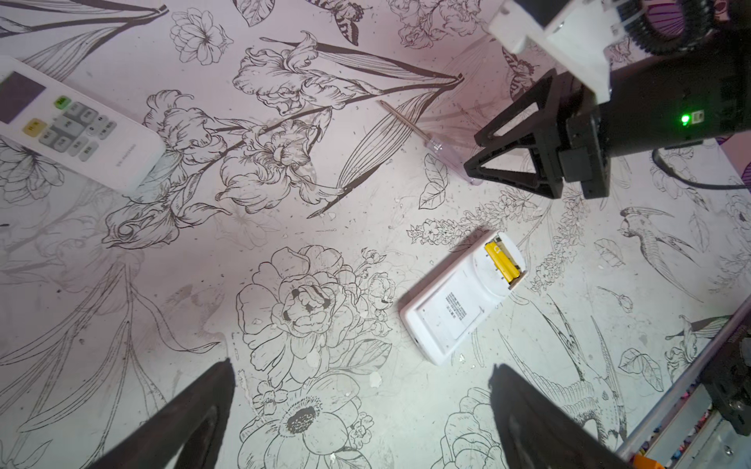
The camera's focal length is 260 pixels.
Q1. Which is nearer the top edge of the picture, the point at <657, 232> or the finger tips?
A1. the point at <657, 232>

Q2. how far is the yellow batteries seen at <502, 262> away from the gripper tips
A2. about 23.6 cm

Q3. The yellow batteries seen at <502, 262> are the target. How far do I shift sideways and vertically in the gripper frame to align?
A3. 15.1 cm to the right; 6.5 cm down

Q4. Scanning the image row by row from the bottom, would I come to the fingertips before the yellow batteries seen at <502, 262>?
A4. yes

